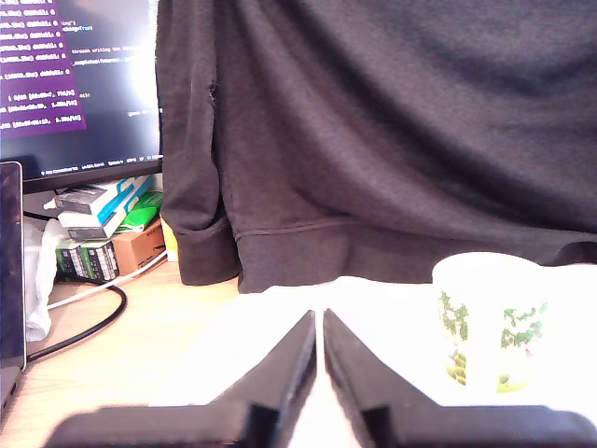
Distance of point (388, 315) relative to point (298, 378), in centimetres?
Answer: ~35 centimetres
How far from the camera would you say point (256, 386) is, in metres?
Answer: ~0.09 metres
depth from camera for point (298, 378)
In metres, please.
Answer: ~0.10 metres
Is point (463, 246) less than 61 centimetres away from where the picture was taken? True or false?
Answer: True
